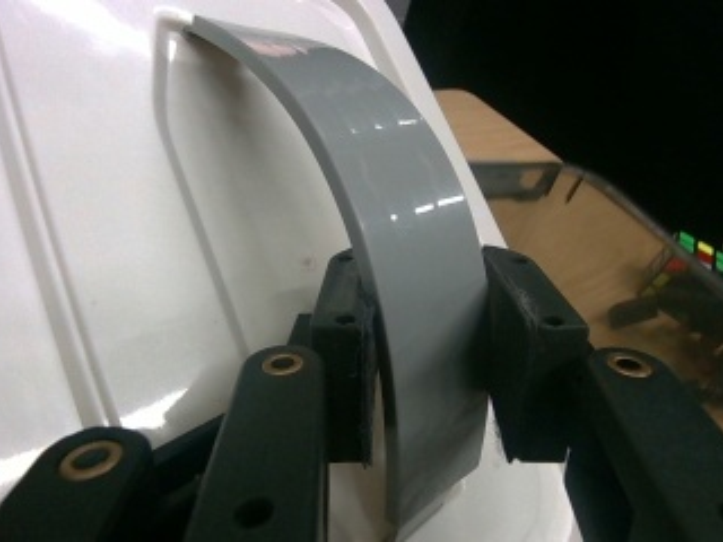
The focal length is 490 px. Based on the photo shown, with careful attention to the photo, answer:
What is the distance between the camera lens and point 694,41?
2.456ft

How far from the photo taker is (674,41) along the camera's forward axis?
30.37 inches

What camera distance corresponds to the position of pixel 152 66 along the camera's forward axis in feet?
0.385

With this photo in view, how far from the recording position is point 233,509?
0.152 feet

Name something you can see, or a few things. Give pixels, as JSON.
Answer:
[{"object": "grey handle strip", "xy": [401, 226]}]

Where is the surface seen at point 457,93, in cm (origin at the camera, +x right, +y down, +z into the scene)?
(14.0, -25.8, 70.8)

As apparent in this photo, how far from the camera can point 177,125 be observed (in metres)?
0.113

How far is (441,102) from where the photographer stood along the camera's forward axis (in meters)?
0.671

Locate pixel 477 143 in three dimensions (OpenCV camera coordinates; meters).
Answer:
(0.146, -0.160, 0.608)

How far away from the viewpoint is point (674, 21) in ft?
2.504

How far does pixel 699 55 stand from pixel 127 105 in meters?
0.921

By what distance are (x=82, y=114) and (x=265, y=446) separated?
0.273 ft

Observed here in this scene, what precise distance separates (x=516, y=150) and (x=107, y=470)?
637 mm

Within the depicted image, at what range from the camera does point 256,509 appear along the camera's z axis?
48mm

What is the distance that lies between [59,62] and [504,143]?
59.4 centimetres

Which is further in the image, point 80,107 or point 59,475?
point 80,107

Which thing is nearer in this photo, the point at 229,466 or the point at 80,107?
the point at 229,466
